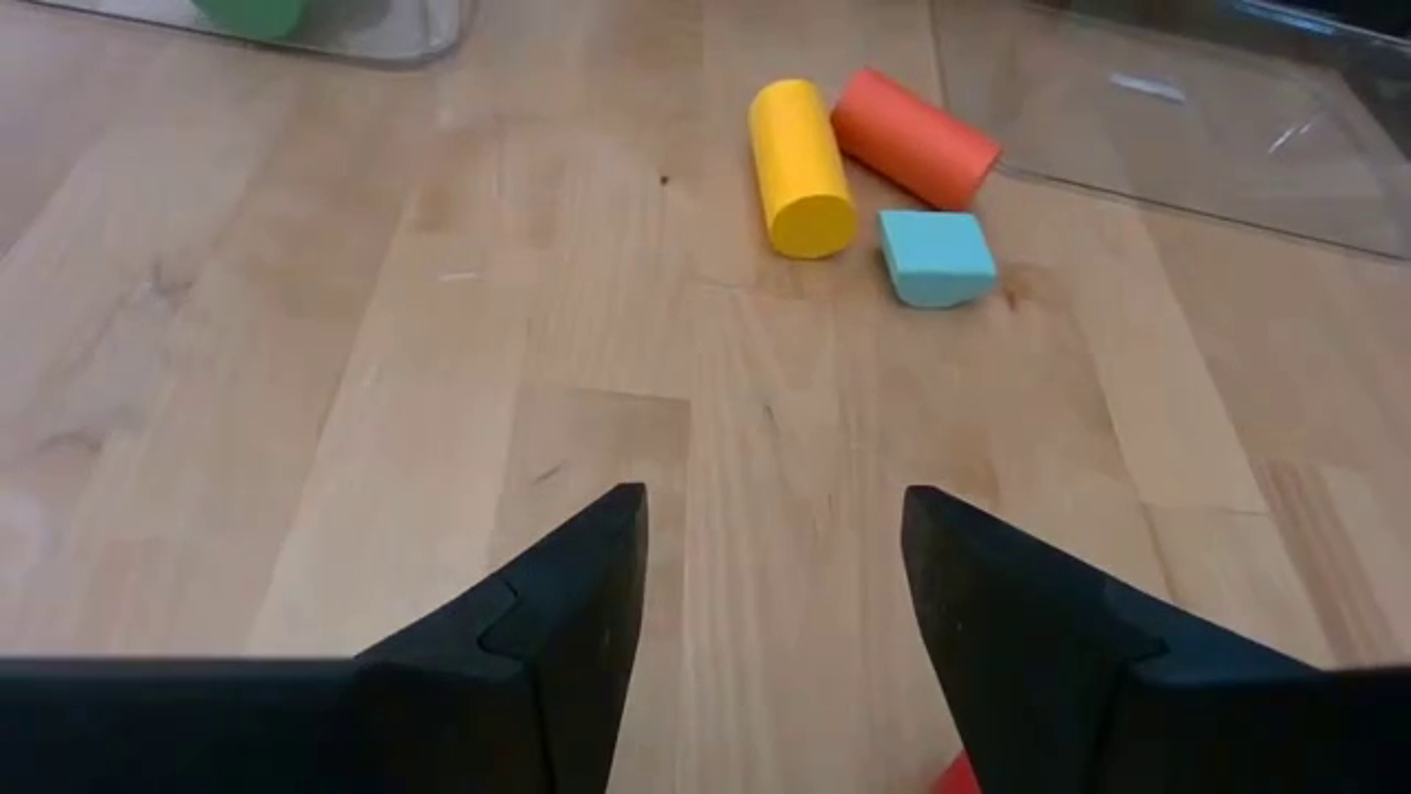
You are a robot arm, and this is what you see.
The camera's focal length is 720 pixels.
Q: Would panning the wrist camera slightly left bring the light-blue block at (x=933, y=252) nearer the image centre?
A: no
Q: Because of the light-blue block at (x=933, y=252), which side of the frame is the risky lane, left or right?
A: right
